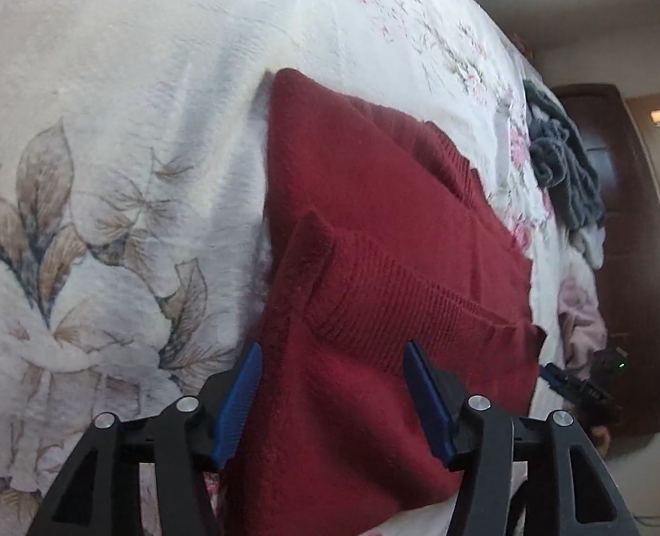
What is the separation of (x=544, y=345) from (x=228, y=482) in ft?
2.17

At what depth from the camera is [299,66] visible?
19.8cm

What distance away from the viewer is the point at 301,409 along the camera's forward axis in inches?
5.59

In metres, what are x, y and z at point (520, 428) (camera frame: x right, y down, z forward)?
(0.055, 0.046, 0.065)

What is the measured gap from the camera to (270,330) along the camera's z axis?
0.464ft

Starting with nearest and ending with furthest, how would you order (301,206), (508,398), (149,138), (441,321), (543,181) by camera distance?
(149,138) < (301,206) < (441,321) < (508,398) < (543,181)

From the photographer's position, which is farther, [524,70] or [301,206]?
[524,70]

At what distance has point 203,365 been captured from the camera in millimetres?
119

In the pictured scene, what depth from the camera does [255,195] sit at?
0.503ft

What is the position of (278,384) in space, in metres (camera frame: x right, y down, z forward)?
(-0.025, 0.056, 0.135)

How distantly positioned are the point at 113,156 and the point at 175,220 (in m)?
0.05

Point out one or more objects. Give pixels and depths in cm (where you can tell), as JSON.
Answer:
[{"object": "dark wooden door", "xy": [627, 228]}, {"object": "pink garment", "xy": [578, 321], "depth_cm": 66.0}, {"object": "white floral bedspread", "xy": [102, 95], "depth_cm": 9.9}, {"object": "dark red knit sweater", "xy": [372, 247], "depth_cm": 17.4}]

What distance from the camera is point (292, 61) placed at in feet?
0.63

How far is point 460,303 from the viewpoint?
235mm

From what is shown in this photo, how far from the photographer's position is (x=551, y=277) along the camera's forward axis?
60.2cm

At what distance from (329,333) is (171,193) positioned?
107 millimetres

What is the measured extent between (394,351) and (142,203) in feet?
0.54

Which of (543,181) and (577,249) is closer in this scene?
(543,181)
